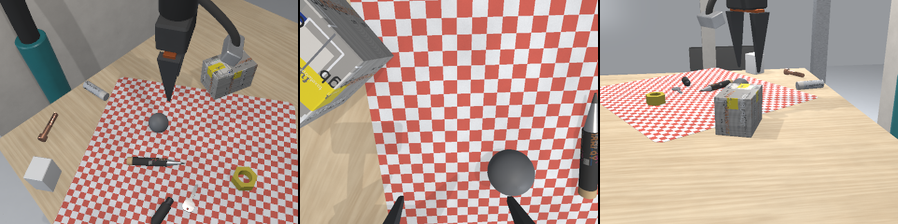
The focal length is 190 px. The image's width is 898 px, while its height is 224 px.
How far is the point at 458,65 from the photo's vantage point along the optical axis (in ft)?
0.564

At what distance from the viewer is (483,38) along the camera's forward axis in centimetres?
16.6

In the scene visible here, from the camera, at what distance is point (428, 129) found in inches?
7.45

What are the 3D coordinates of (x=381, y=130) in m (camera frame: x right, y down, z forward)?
(-0.066, 0.018, 0.188)

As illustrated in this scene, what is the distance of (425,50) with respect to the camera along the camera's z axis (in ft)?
0.549

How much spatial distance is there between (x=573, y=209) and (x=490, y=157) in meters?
0.128

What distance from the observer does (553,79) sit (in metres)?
0.179

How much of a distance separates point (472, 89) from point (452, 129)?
43 millimetres

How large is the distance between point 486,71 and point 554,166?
128 mm

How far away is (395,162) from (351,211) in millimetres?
88

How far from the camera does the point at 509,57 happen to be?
0.563 feet

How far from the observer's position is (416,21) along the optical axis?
0.160 m

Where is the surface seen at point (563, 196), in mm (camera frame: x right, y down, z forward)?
(132, 97, 220)

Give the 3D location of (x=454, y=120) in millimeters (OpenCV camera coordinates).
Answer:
(5, 8, 187)

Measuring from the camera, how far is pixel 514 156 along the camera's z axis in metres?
0.171

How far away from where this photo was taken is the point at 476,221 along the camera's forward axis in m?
0.228
